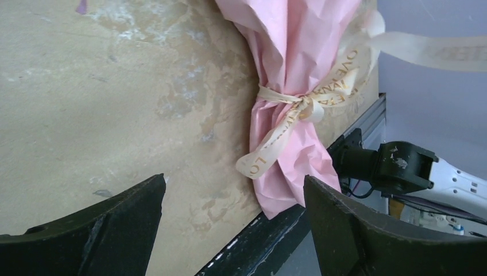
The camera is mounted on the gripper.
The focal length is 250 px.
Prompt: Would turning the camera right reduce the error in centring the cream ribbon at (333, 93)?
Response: yes

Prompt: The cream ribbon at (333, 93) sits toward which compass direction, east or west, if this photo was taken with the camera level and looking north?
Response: east

